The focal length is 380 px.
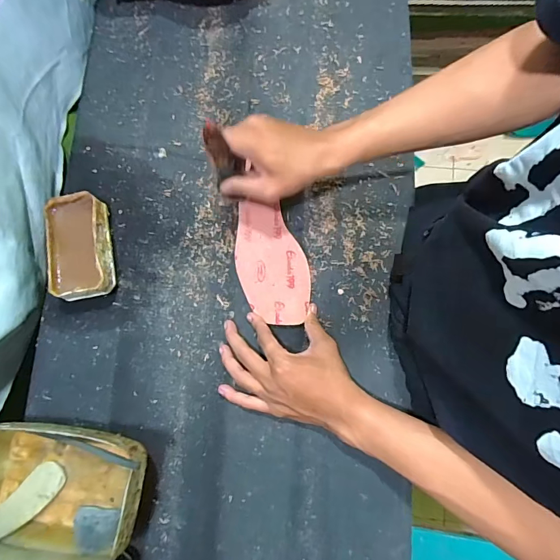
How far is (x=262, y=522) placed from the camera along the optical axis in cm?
43.0

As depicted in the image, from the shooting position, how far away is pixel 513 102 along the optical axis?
33.4 cm

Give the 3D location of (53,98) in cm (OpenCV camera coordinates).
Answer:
(-45.9, -36.7, 77.7)

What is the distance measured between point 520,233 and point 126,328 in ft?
1.406

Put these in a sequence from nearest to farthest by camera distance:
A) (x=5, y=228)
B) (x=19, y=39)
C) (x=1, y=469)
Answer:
(x=1, y=469) → (x=5, y=228) → (x=19, y=39)

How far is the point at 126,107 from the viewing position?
538 millimetres

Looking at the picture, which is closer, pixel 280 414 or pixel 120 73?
pixel 280 414

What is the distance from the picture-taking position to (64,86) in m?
0.796

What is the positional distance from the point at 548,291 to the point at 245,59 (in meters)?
0.513

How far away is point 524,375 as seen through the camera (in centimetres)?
25.4

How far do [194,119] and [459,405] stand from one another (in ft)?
1.644

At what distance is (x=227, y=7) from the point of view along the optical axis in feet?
1.991

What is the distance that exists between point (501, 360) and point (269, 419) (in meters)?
0.266

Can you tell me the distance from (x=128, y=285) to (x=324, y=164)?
0.938ft

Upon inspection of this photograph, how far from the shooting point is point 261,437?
1.464 feet

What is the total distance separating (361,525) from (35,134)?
860 mm

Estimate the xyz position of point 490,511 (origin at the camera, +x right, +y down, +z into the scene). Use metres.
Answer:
(0.175, 0.193, 0.320)

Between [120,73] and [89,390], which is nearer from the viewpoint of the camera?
[89,390]

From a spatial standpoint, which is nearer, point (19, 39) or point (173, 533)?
point (173, 533)

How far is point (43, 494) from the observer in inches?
16.60

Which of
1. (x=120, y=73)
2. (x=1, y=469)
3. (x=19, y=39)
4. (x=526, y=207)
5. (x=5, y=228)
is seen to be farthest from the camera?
(x=19, y=39)

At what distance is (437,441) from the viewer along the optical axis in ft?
1.193

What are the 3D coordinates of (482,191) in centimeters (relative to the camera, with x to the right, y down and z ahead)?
(16.6, -7.3, 31.5)
